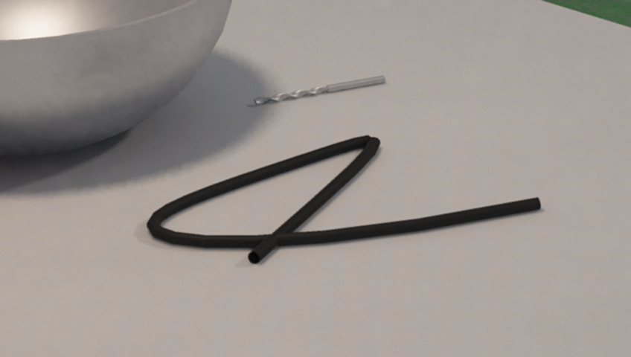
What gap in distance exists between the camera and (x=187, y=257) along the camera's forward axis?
93.2cm

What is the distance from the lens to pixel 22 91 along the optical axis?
38.47 inches

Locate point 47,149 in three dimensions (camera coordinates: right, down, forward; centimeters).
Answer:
(-11.3, -1.2, 102.3)

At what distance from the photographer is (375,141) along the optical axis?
102.4 cm

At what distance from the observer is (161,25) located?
0.989 m

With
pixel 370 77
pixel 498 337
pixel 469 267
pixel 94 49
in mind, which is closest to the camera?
pixel 498 337

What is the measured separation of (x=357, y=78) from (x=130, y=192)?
0.523 ft

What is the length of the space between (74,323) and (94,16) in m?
0.280

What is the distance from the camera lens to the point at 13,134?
39.38 inches

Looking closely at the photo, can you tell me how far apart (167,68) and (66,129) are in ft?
0.160

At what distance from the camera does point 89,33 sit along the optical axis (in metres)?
0.971

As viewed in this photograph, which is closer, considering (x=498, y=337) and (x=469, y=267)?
(x=498, y=337)

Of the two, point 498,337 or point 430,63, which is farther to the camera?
point 430,63

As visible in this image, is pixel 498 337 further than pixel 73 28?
No

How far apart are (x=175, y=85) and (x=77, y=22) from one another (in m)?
0.124

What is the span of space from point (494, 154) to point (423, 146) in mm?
32

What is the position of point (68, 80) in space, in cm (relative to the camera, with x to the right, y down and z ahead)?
(-10.0, -3.9, 97.8)

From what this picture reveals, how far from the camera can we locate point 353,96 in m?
1.091

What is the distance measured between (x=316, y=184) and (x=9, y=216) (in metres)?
0.126

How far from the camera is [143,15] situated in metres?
1.119

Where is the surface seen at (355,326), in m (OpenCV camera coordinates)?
(0.014, 0.053, 0.869)

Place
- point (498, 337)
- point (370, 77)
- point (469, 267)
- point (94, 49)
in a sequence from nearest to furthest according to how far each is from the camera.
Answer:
point (498, 337) → point (469, 267) → point (94, 49) → point (370, 77)

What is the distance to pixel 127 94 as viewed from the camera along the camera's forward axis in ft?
3.278
